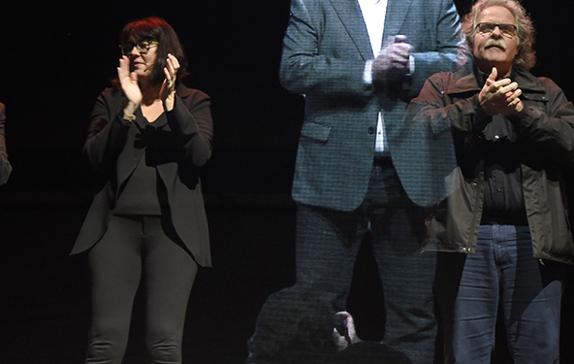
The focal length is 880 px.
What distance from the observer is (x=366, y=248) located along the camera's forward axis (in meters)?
3.05

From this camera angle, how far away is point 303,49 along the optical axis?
3.22 m

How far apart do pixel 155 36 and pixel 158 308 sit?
101cm

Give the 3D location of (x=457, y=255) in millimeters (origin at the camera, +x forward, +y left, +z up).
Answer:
(2883, -564, -245)

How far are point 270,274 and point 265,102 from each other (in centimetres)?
63

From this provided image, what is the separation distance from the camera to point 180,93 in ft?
10.6

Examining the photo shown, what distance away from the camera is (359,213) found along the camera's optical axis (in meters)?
3.06

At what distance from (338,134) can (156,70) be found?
2.39ft

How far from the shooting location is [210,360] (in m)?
3.12

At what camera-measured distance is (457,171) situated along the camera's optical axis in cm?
297

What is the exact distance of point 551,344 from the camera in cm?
278

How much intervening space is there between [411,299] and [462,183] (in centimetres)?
43

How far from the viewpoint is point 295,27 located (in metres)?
3.27

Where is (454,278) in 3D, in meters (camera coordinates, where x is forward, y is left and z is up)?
(2.88, -0.55, -0.32)

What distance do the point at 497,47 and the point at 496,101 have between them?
0.83ft

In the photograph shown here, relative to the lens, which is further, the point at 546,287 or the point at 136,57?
the point at 136,57

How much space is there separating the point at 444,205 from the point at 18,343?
1600 mm

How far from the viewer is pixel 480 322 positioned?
9.29ft

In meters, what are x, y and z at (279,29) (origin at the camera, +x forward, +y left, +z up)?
(3.31, 0.03, 0.58)
